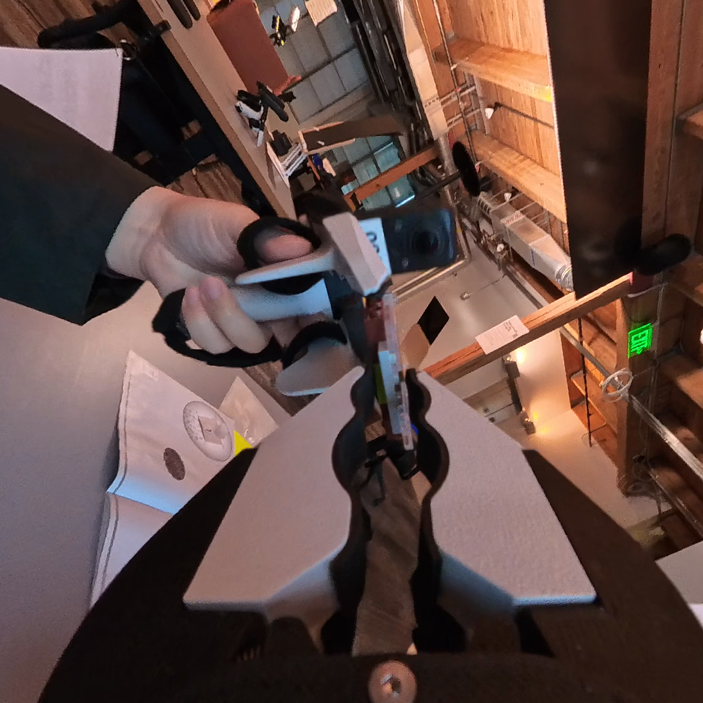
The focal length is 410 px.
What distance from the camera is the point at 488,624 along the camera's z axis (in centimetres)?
5.4

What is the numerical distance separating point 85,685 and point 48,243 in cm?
27.7

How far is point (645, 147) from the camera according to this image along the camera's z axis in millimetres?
2780

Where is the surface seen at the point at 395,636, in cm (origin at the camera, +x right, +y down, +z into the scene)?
(29.4, 183.5, 238.5)

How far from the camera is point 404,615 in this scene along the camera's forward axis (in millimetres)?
2696

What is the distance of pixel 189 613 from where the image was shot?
6.1cm

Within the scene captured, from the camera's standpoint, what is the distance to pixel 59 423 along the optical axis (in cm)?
37.5

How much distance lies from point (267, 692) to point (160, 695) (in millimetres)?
15

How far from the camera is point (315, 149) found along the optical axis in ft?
6.334

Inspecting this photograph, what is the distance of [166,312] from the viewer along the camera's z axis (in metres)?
0.249

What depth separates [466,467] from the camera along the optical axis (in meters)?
0.084

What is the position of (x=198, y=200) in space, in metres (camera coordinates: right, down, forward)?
(-0.086, -0.085, 0.268)

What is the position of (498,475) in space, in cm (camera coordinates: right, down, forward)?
(3.2, 2.7, 8.1)

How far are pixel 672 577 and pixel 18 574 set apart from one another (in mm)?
4840

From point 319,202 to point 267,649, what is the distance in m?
0.199

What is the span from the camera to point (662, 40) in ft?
8.004

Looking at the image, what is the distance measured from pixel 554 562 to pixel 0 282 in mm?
334
